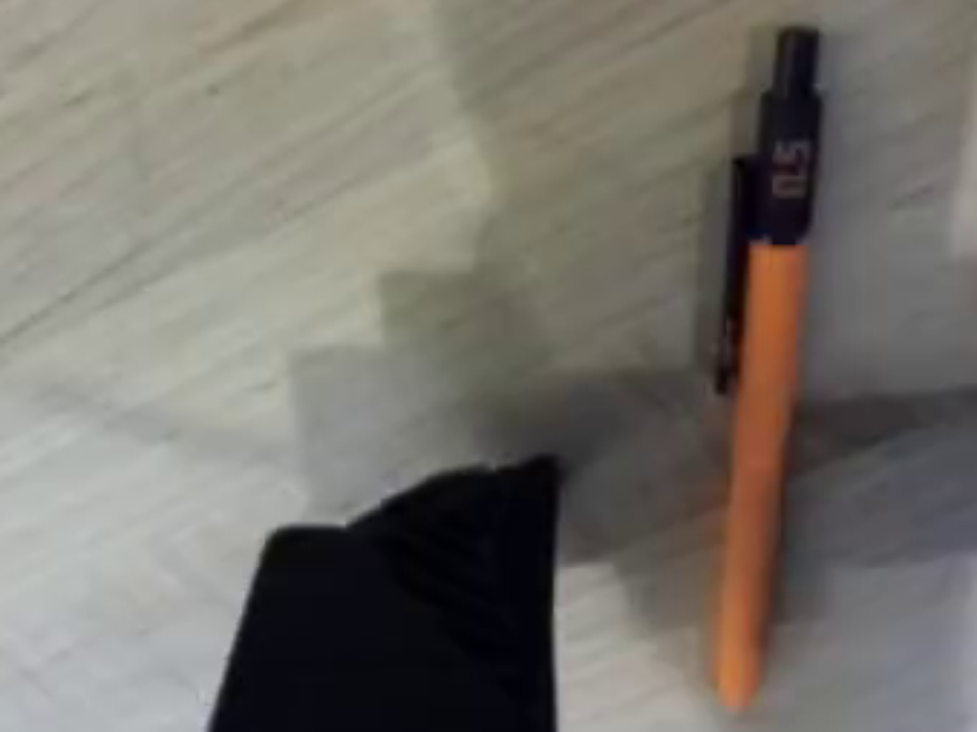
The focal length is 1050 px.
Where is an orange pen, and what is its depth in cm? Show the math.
Position in the image: (773, 177)
Edge pixels: (717, 364), (798, 370)
Size in the image = √((798 − 717)² + (370 − 364)²) = 81 px
True size ≈ 1.4 cm
Distance = focal length × true size / size in the image = 1050 × 1.4 / 81 = 18.1 cm
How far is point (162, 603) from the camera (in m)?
0.22
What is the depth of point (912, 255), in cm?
18.5
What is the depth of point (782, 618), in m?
0.23
